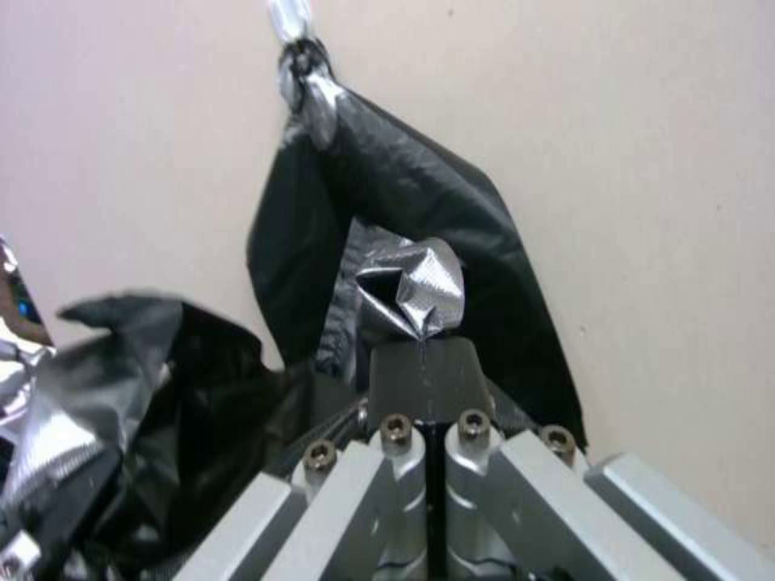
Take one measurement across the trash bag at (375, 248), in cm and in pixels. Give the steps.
Physical size ≈ 28.6 cm
Edges: (255, 293), (502, 201)
Size in pixels = √((502 − 255)² + (293 − 201)²) = 264 px
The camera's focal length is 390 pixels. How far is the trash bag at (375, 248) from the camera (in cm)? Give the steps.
Distance from the camera = focal length × physical size / size in pixels = 390 × 28.6 / 264 = 42.2 cm
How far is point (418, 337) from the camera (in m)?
0.134
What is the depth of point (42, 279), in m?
0.617
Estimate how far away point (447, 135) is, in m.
0.426
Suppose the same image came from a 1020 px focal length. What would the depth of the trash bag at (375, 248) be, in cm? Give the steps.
Distance from the camera = focal length × physical size / size in pixels = 1020 × 28.6 / 264 = 110.5 cm
